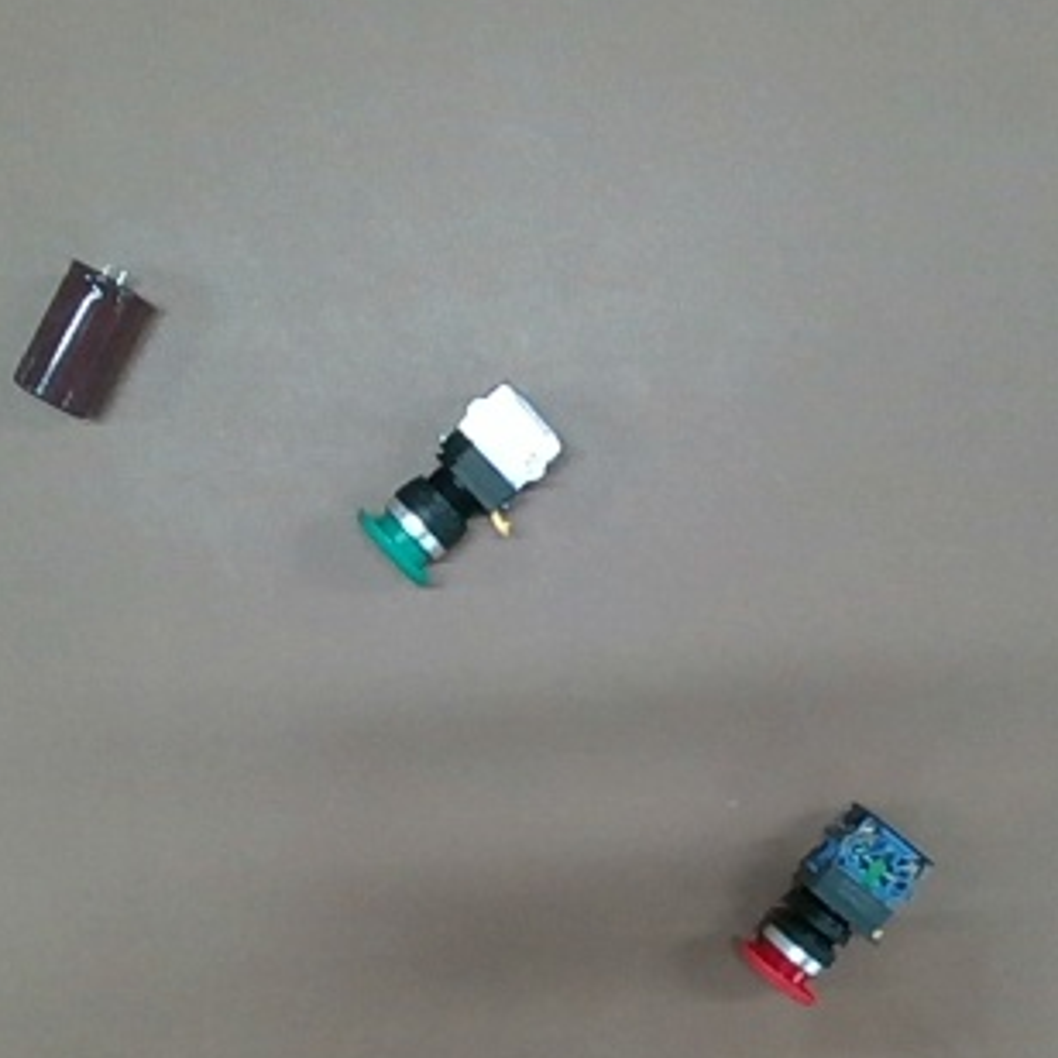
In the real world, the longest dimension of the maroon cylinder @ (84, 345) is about 54 mm.
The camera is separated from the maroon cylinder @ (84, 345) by 487 mm.
